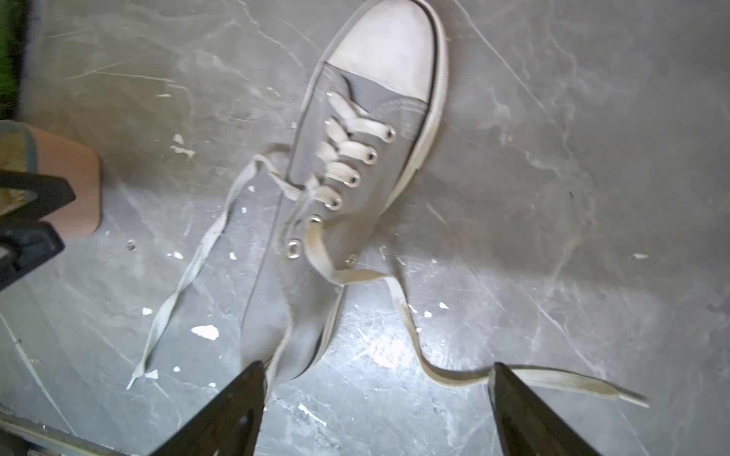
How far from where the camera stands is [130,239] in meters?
0.237

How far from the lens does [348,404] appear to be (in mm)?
205

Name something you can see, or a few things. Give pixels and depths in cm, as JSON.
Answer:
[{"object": "tan tray", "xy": [85, 171], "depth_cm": 22.6}]

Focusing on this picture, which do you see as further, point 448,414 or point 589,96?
point 448,414

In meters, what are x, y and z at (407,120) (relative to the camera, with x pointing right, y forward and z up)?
(0.021, 0.152, 0.060)

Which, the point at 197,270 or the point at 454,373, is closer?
the point at 454,373

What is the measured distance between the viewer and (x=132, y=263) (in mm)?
237

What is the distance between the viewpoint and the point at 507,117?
0.178 metres

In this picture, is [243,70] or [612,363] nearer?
[612,363]

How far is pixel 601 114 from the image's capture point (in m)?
0.168

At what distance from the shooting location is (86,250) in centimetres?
24.6

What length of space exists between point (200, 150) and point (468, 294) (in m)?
0.246

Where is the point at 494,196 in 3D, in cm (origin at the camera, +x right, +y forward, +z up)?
(8.6, 18.1, 2.1)

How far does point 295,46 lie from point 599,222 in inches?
9.87

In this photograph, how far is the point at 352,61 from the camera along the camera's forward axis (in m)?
0.153

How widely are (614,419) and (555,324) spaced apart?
6.9 cm

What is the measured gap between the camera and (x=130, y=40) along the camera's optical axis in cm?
23.0

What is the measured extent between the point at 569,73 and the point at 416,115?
0.112 meters
